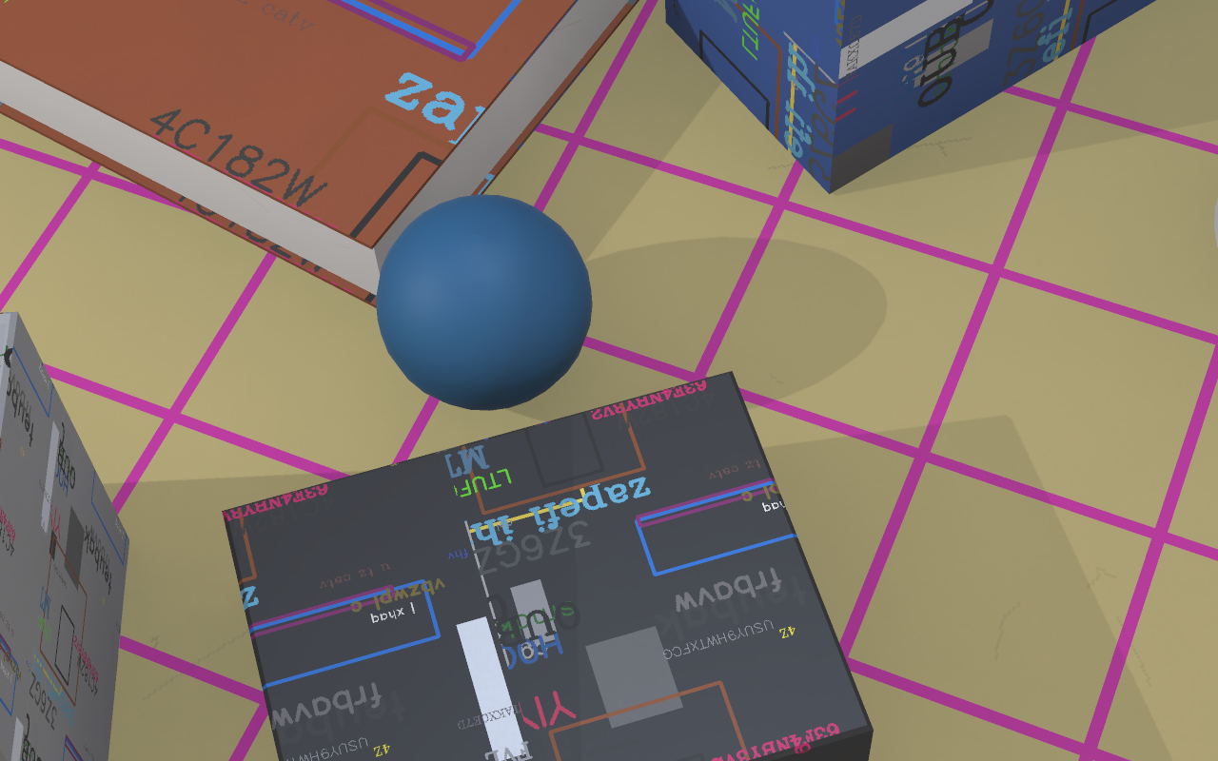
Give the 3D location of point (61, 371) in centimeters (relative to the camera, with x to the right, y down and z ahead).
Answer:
(-10.6, -0.2, 41.1)

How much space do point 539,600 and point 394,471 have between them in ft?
0.117

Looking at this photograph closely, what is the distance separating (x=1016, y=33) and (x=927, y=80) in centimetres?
2.3

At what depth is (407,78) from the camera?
1.370 ft

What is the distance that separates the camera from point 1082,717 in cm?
36.5

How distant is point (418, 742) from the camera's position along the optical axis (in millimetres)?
336

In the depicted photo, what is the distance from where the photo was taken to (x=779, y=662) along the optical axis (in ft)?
1.118

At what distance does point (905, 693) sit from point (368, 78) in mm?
159

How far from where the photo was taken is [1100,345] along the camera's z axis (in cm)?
40.5

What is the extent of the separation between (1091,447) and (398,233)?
0.450 ft

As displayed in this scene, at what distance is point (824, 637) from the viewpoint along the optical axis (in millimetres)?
343

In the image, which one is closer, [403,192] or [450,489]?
[450,489]

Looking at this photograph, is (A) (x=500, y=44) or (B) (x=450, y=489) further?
(A) (x=500, y=44)

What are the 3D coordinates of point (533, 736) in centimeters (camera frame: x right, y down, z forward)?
(-1.2, 5.6, 33.6)

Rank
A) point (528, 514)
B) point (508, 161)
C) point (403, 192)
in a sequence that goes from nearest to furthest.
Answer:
point (528, 514) → point (403, 192) → point (508, 161)

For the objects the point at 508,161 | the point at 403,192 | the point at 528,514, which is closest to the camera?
the point at 528,514

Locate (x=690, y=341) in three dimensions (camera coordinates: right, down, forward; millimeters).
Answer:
(16, -8, 409)

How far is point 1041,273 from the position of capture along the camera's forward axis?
41.4 cm

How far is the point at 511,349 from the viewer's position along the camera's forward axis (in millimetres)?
375

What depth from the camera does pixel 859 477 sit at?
1.285 feet

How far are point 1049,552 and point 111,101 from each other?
0.657 ft

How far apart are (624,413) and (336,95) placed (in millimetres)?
97
